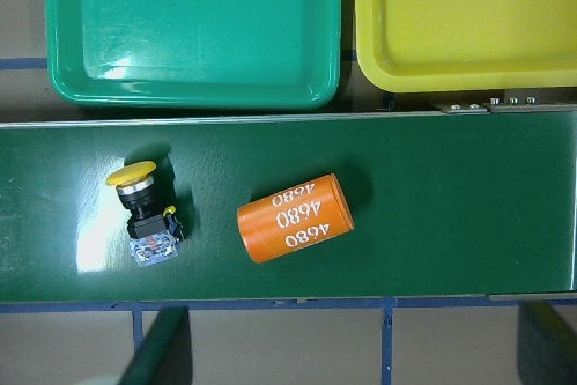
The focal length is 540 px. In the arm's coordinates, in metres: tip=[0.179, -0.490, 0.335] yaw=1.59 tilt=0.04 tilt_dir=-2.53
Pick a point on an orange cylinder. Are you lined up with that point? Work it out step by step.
Orange cylinder: pixel (304, 214)
Going straight down, the gripper lands at: (334, 166)
Offset right in the image ≈ -0.024 m
Offset up in the image ≈ -0.032 m
Image right, in the arm's axes = (cos(yaw), sin(yaw)) = (cos(1.59), sin(1.59)) = (-0.019, 1.000)
Image up, in the arm's axes = (-sin(yaw), cos(yaw)) = (-1.000, -0.019)
Move = offset right · image right + offset up · image up = -0.024 · (-0.019, 1.000) + (-0.032) · (-1.000, -0.019) = (0.032, -0.023) m
Target = tip + move = (0.179, -0.490) + (0.032, -0.023) = (0.211, -0.513) m
Distance to move = √(0.032² + (-0.023)²) = 0.039 m
Lined up (within 0.02 m)? 0.039 ≥ 0.02, so no
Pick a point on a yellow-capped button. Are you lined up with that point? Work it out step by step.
Yellow-capped button: pixel (130, 174)
Going straight down, the gripper lands at: (334, 166)
Offset right in the image ≈ -0.158 m
Offset up in the image ≈ 0.000 m
Image right, in the arm's axes = (cos(yaw), sin(yaw)) = (cos(1.59), sin(1.59)) = (-0.019, 1.000)
Image up, in the arm's axes = (-sin(yaw), cos(yaw)) = (-1.000, -0.019)
Move = offset right · image right + offset up · image up = -0.158 · (-0.019, 1.000) + 0.000 · (-1.000, -0.019) = (0.003, -0.158) m
Target = tip + move = (0.179, -0.490) + (0.003, -0.158) = (0.182, -0.648) m
Distance to move = √(0.003² + (-0.158)²) = 0.158 m
Lined up (within 0.02 m)? 0.158 ≥ 0.02, so no
